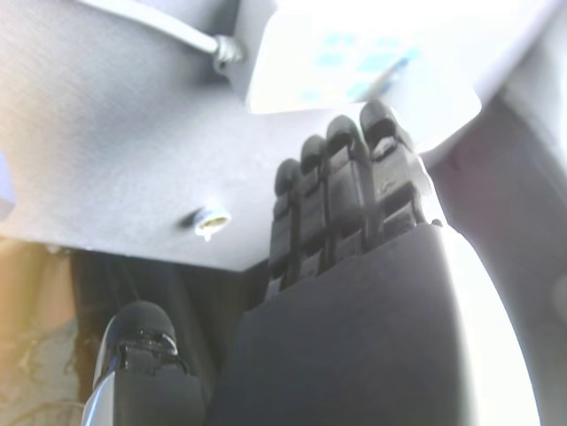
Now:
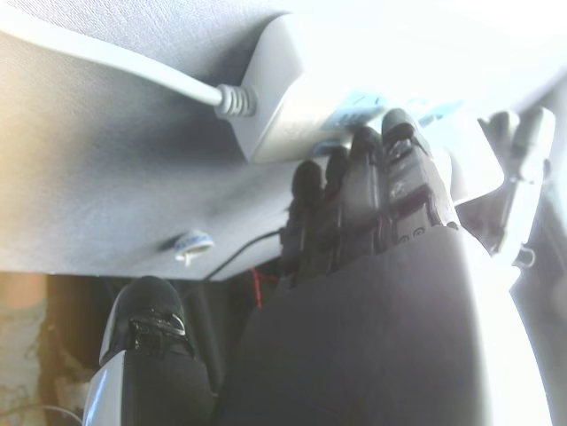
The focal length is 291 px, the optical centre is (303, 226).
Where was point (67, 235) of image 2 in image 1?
[100, 204]
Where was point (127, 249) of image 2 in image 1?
[152, 225]
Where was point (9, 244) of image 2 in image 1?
[52, 212]
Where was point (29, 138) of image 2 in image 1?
[67, 95]
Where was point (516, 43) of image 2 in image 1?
out of view
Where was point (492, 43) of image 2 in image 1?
out of view
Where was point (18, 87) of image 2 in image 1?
[58, 44]
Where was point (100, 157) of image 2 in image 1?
[123, 116]
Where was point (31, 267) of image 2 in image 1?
[70, 241]
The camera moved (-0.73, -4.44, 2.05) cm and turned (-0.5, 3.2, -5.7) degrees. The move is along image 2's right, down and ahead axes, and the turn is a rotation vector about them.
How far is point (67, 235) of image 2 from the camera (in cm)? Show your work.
Same point in image 1: (100, 204)
Lens distortion: small
Without the rotation = (100, 204) rotated by (0.5, -3.2, 5.7) degrees = (78, 179)
Shift in y = 179 - 235 = -56 px
Pixels from centre = 179 - 226 = -47 px
Depth = (focal length × move down - pixels from centre × move ahead) / shift = (291 × (-4.44) - (-47) × 2.05) / (-56) = (-1292.04 - (-96.35)) / (-56) = -1195.69 / (-56) = 21.4 cm
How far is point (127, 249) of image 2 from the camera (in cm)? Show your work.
Same point in image 1: (152, 225)
Lens distortion: small
Without the rotation = (152, 225) rotated by (0.5, -3.2, 5.7) degrees = (132, 206)
Shift in y = 206 - 249 = -43 px
Pixels from centre = 206 - 226 = -20 px
Depth = (focal length × move down - pixels from centre × move ahead) / shift = (291 × (-4.44) - (-20) × 2.05) / (-43) = (-1292.04 - (-41)) / (-43) = -1251.04 / (-43) = 29.1 cm
